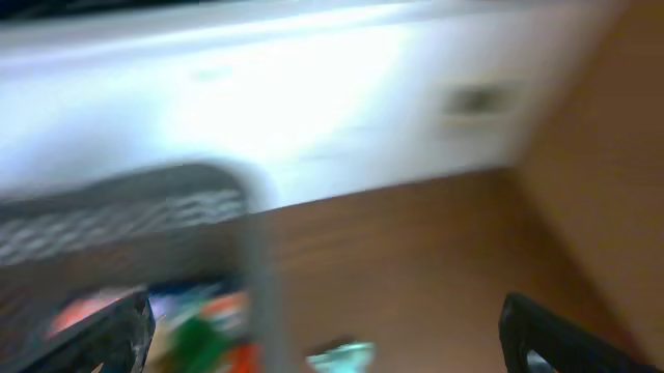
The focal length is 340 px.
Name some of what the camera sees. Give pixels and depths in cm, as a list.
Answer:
- groceries (202, 326): 48.8 cm

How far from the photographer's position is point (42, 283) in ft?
1.54

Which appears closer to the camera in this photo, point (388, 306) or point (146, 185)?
point (146, 185)

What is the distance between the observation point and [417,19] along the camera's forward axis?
1.459 feet

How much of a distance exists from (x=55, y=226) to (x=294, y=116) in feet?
1.10

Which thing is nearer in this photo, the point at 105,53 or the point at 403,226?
the point at 105,53

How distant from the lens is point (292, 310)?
575 millimetres

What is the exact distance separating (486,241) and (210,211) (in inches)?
20.19

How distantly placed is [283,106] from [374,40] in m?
0.16

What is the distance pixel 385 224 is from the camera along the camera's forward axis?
67.5cm

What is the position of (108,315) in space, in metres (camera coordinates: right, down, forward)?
(-0.050, 0.030, 0.076)

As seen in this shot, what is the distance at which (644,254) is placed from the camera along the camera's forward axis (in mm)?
506

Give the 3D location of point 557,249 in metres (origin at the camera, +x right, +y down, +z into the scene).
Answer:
(0.441, 0.124, 0.643)

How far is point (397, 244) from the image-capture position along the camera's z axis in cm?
65.0

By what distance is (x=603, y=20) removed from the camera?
492 millimetres

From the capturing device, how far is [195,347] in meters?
0.48

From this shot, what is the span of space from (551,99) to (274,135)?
501 mm
